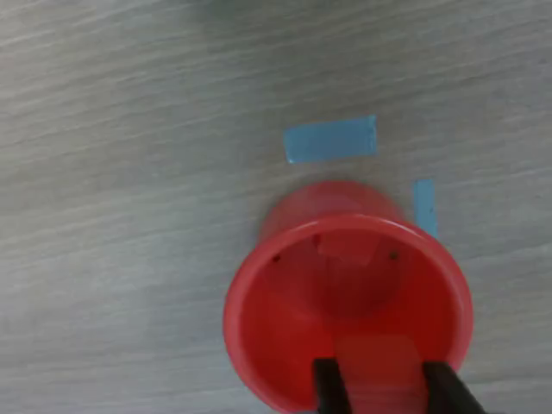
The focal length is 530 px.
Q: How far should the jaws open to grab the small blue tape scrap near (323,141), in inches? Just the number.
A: 0.7
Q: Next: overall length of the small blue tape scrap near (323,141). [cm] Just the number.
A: 4.4
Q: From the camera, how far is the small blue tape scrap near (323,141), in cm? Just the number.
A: 25.3
